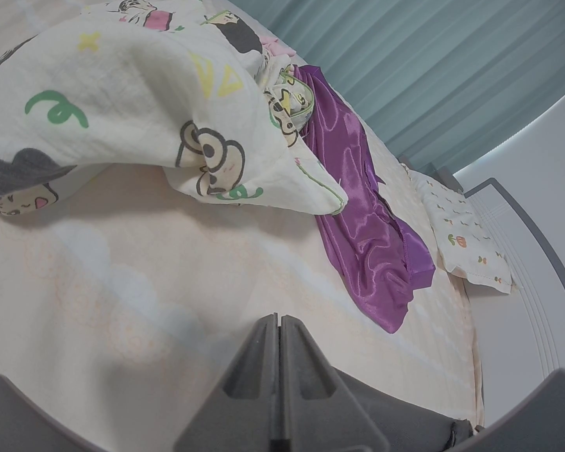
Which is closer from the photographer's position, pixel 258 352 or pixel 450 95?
pixel 258 352

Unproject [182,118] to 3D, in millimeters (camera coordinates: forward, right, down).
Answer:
(69, -40, -42)

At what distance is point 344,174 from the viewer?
0.658 ft

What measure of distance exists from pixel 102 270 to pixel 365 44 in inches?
59.39

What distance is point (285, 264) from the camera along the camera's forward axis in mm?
148

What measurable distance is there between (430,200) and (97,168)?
100.7cm

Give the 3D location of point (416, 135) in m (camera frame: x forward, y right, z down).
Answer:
(1.179, 0.939, -0.617)

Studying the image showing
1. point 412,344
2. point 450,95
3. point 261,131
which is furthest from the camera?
point 450,95

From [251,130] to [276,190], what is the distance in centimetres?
3.1

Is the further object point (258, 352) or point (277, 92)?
point (277, 92)

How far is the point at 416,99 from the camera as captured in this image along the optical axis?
1017mm

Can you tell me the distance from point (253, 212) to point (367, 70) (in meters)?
1.396

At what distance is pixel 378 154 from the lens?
25.08 inches

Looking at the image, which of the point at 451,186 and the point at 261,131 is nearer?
the point at 261,131

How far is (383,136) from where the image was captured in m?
1.260

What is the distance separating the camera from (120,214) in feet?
0.287

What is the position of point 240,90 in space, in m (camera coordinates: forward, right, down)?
(0.068, -0.016, -0.052)

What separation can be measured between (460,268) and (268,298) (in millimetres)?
714

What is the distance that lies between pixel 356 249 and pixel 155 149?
18.1 centimetres

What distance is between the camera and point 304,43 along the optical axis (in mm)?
990

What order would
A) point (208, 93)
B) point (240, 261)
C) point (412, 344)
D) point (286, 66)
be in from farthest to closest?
point (412, 344) → point (286, 66) → point (240, 261) → point (208, 93)

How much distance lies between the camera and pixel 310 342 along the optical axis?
0.073 m

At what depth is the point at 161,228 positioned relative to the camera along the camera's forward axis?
10.1 cm
